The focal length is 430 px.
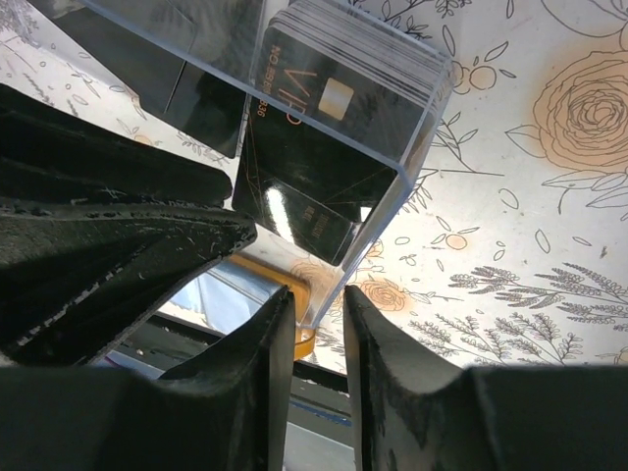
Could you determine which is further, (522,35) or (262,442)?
(522,35)

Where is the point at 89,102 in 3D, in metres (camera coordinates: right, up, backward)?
(-0.121, 0.072, -0.231)

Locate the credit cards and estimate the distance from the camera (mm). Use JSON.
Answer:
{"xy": [343, 98], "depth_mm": 109}

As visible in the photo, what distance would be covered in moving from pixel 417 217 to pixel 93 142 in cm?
12.9

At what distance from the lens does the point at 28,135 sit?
0.119 meters

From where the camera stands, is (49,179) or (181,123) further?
(181,123)

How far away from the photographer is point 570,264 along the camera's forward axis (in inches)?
6.72

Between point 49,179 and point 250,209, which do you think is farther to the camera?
point 250,209

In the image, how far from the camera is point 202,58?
0.325ft

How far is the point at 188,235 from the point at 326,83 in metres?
0.061

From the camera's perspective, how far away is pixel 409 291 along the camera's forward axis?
227 mm

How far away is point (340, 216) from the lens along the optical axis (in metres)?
0.160

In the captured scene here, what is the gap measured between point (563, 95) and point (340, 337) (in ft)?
0.683

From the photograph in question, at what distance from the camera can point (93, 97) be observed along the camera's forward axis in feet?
0.742

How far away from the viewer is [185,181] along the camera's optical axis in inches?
5.94

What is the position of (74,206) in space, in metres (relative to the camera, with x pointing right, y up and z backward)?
(-0.056, 0.007, -0.100)

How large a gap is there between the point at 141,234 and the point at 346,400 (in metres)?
0.293

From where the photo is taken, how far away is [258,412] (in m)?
0.067
